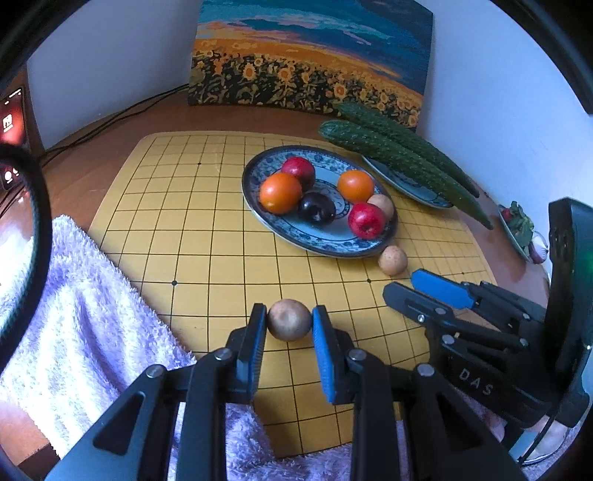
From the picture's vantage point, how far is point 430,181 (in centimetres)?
22.5

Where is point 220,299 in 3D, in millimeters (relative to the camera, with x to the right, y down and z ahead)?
(-42, 30, 137)

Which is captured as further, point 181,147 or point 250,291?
point 181,147

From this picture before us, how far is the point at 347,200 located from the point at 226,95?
0.964 ft

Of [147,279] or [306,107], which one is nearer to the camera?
[147,279]

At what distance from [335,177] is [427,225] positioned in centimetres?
12.6

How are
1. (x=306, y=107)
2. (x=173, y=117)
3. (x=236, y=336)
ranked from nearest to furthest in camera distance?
1. (x=236, y=336)
2. (x=173, y=117)
3. (x=306, y=107)

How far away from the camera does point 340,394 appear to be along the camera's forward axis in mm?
64

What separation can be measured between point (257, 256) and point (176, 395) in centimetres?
11.1

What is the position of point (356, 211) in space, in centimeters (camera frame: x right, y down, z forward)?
(5.4, -3.2, 17.0)

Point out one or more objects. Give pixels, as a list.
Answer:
- small dish (512, 232)

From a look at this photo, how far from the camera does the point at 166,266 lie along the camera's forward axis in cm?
14.0

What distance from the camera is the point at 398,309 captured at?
14.1 cm

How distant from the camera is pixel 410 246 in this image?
0.667 feet

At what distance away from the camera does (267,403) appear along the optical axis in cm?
10.6

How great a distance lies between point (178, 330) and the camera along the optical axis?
0.389 ft

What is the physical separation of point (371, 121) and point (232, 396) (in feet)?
1.17

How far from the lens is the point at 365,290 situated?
16.3 cm
